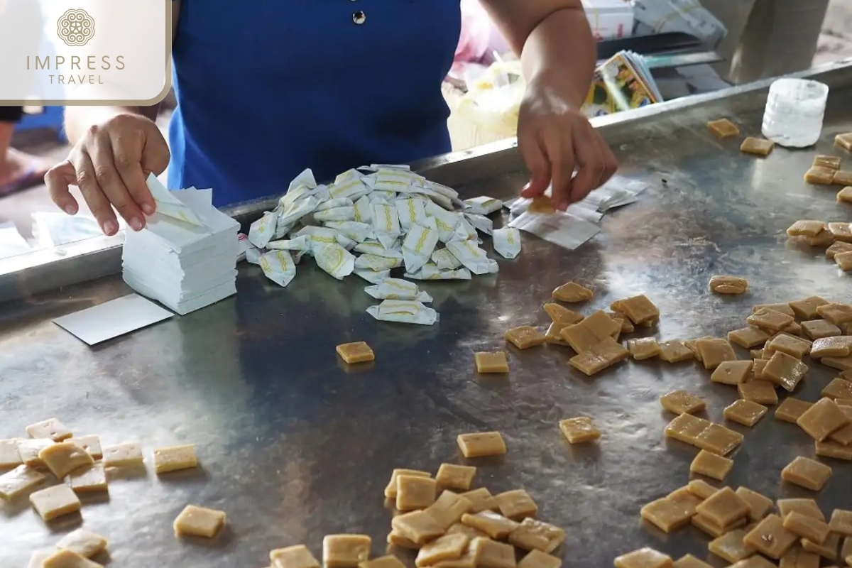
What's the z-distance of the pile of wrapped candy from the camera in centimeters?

114.2cm.

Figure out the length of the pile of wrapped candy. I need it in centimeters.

22.1cm.

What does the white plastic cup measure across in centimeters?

5.9cm.

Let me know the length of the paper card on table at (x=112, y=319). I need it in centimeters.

9.0cm.

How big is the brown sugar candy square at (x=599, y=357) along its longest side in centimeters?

4.1cm.

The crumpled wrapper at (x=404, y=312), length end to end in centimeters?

5.4cm.

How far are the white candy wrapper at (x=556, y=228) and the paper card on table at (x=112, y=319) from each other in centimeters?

38.8cm.

